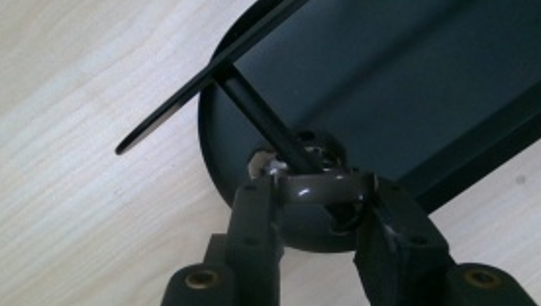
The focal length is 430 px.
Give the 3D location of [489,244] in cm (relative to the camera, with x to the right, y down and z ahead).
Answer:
(14.7, 6.1, 27.8)

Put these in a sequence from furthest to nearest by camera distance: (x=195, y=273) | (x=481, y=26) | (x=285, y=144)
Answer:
(x=481, y=26) → (x=285, y=144) → (x=195, y=273)

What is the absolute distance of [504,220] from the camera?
0.904ft

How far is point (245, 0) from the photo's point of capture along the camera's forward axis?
257mm

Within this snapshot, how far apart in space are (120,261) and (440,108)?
0.227 metres

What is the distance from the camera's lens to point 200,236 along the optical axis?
274 millimetres

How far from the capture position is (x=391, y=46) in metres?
0.258

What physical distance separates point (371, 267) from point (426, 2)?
209mm

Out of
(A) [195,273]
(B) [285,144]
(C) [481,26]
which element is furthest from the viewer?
(C) [481,26]

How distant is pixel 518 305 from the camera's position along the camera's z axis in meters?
0.062

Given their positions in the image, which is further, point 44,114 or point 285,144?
point 44,114

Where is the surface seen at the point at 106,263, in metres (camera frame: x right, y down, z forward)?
(-0.108, 0.073, 0.276)

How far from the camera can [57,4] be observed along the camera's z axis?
256 mm

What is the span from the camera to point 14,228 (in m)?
0.273

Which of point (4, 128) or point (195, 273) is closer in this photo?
point (195, 273)

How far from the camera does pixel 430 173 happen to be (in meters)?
0.270

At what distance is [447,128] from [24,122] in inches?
10.35

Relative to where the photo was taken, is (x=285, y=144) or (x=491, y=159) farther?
(x=491, y=159)

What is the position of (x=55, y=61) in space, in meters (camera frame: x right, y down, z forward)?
(-0.129, -0.054, 0.260)

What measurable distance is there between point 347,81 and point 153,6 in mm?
123

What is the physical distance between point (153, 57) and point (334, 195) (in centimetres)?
19.2

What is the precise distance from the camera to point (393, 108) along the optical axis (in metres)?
0.264

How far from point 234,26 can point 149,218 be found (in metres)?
0.130
